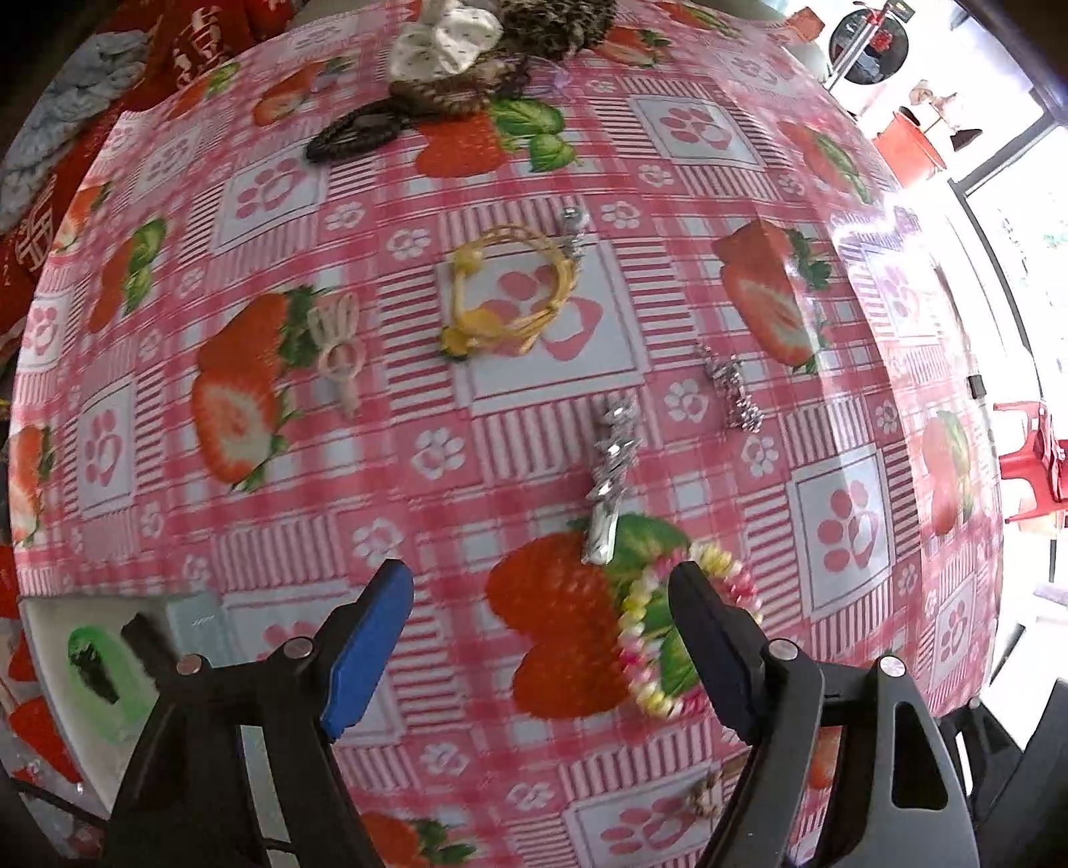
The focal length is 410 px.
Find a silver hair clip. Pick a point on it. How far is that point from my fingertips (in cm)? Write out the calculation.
Where the fingertips would meet: at (537, 563), depth ≈ 13.1 cm
Silver hair clip: at (621, 441), depth ≈ 14.7 cm
Forward = object depth − fingertip depth = 14.7 − 13.1 = 1.6 cm
Right of the fingertips ≈ 3.0 cm
Down from the fingertips ≈ -4.0 cm
Distance = √(forward² + right² + down²) = √(1.6² + 3.0² + (-4.0)²) = 5.2 cm
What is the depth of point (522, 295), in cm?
15.7
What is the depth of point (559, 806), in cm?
13.3
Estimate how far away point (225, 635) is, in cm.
12.8
